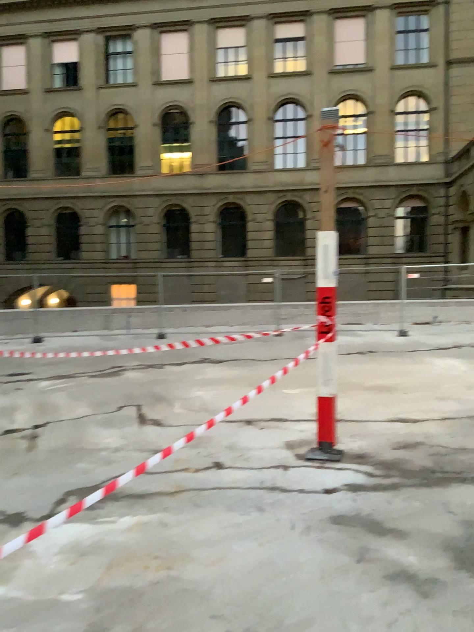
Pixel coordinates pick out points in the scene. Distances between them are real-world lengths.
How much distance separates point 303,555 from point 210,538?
601 millimetres

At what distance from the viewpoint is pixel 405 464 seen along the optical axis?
172 inches

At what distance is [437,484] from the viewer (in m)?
3.94

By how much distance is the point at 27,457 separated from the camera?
186 inches

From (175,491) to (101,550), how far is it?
917mm

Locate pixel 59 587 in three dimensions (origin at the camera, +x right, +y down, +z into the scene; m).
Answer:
(-0.93, 1.46, 2.75)

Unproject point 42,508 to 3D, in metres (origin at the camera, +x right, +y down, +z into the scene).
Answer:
(-1.38, 1.42, 3.74)

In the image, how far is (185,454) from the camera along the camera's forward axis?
477cm

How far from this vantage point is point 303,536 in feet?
10.4

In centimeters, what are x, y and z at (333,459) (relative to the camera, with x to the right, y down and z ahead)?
(84, 129, 452)

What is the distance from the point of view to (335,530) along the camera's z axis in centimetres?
323

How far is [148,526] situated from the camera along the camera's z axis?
3.42 m

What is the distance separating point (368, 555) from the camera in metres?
2.92

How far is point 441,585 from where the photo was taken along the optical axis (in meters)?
2.63
